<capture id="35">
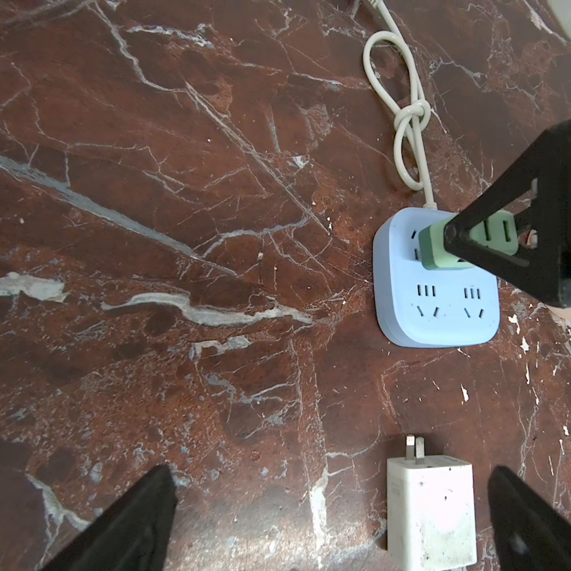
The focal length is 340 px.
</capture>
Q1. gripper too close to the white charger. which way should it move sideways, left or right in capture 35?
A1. Left.

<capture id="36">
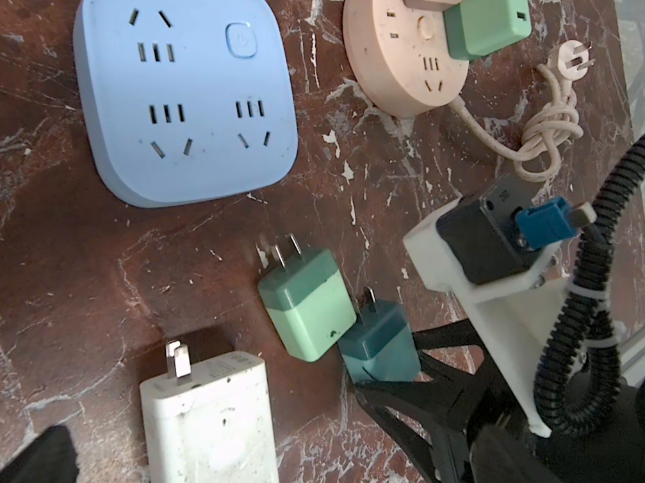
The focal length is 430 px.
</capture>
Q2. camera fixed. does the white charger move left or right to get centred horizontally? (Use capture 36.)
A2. Right.

